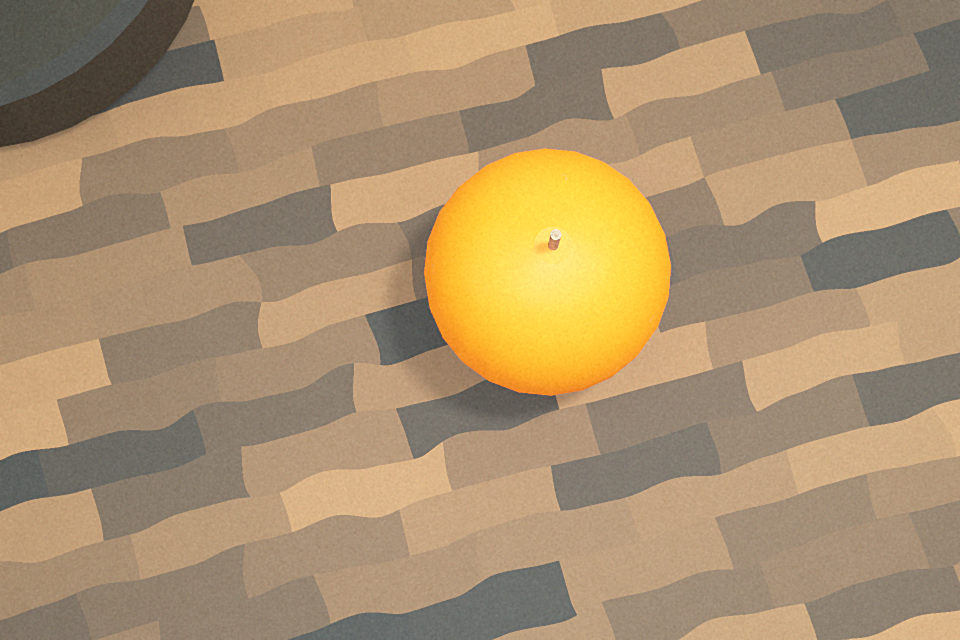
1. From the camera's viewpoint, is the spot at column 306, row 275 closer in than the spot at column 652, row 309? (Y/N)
N
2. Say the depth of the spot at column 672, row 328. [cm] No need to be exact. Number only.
34
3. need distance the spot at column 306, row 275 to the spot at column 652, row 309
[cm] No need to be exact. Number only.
10
